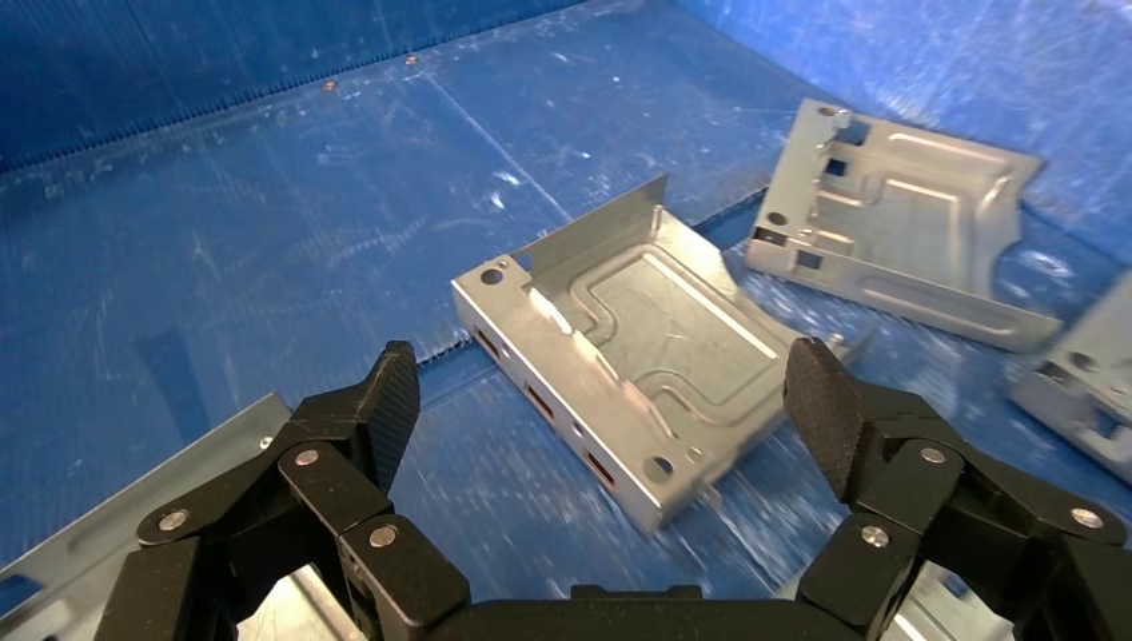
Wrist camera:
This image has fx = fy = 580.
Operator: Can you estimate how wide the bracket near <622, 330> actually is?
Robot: About 11.7 centimeters
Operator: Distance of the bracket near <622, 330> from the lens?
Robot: About 23.8 centimeters
